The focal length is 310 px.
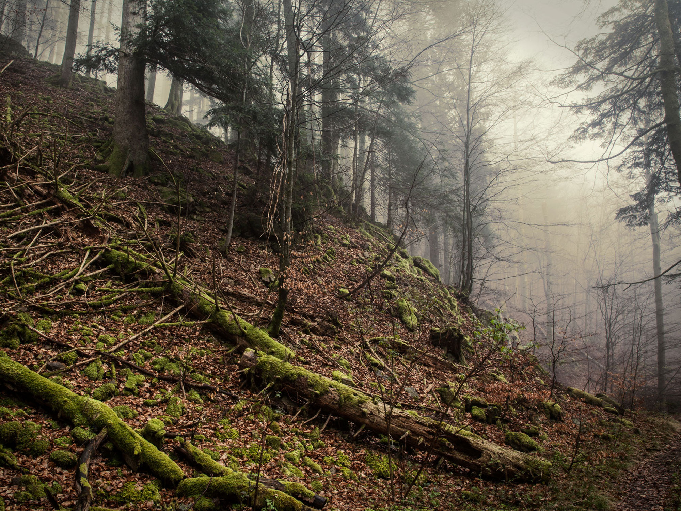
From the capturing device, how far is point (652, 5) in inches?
360

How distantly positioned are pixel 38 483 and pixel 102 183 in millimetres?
7388

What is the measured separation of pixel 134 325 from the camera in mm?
4938

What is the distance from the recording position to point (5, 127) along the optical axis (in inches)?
246

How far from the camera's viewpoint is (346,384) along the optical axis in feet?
17.4

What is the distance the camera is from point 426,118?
26891mm

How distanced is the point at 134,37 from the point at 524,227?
45950mm

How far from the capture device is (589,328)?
26188 mm

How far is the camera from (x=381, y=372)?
262 inches

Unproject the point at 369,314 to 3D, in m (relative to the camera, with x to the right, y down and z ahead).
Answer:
(0.82, 1.66, 8.73)

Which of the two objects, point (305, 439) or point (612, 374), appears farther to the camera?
point (612, 374)

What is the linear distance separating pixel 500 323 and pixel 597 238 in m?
21.7

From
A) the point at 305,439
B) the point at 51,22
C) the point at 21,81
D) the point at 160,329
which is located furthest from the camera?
the point at 51,22

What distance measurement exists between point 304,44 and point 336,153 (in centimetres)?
864

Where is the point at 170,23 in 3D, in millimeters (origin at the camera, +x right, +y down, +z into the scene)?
(-4256, -5807, 7742)

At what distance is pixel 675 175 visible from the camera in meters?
9.27

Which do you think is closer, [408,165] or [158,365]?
[158,365]

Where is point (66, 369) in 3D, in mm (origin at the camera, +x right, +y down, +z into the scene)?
(-3252, 1350, 3678)

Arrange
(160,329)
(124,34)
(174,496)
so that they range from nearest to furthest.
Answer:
(174,496) < (160,329) < (124,34)

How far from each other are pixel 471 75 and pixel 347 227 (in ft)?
27.0

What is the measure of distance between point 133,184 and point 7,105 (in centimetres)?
433

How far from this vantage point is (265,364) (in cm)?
482

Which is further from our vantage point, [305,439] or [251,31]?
[251,31]
